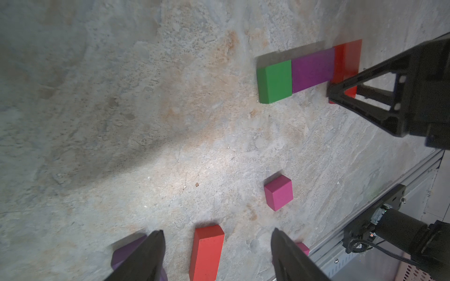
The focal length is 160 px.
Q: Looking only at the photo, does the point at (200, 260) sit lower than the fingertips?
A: Yes.
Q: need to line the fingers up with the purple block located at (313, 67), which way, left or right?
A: right
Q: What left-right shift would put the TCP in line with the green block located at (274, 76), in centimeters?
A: right: 4.9
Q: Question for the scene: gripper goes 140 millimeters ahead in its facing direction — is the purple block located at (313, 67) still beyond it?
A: No.
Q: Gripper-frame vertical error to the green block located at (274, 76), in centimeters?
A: up: 7.8
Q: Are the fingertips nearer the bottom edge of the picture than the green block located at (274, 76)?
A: Yes.
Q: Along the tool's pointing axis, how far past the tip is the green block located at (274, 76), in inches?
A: 3.4
